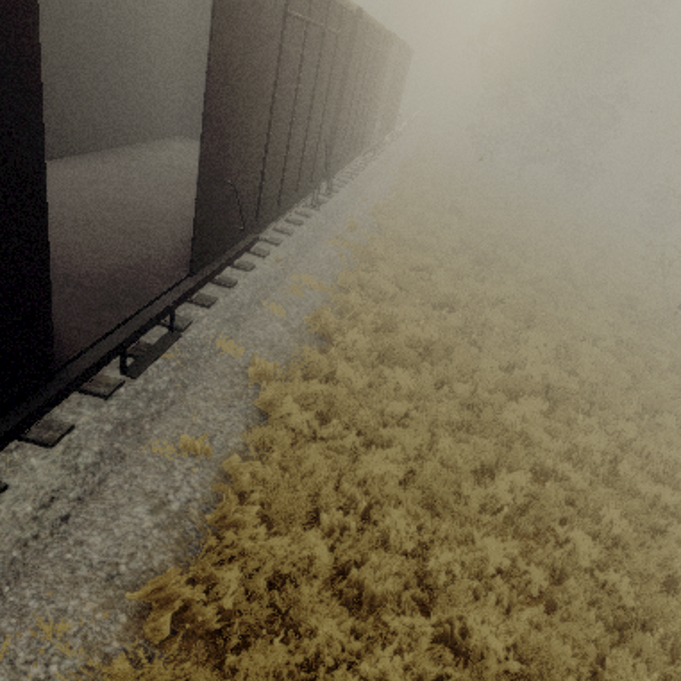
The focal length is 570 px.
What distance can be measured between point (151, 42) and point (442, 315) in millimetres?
7761

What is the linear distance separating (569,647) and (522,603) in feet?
3.76

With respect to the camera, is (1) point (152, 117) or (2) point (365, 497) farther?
(1) point (152, 117)

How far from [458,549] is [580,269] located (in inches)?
677

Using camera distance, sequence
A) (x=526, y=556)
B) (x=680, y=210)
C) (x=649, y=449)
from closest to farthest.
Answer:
(x=526, y=556), (x=649, y=449), (x=680, y=210)

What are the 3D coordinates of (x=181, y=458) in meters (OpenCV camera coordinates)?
(-1.72, 1.34, 6.49)

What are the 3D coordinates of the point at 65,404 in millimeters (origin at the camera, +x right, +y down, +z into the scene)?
(-2962, 762, 6703)

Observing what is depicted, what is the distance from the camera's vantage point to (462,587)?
555 cm

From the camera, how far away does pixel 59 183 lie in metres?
9.38

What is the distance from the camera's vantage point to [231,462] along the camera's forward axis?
655 centimetres

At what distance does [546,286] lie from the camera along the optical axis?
16899 mm

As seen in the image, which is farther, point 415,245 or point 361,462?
point 415,245

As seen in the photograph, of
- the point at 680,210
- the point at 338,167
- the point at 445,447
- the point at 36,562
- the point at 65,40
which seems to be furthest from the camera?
the point at 680,210

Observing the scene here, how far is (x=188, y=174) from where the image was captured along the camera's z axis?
11812 millimetres

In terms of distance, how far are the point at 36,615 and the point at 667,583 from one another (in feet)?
23.6

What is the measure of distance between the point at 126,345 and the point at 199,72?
1035 cm

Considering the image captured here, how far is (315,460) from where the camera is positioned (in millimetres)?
6931

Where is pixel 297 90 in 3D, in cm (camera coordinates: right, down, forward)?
(-59, -393, 1015)

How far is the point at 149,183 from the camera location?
1059cm

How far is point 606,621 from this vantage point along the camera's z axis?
19.5 ft

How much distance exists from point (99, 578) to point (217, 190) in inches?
184

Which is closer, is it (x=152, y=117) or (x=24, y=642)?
(x=24, y=642)

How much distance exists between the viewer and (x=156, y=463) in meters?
6.33
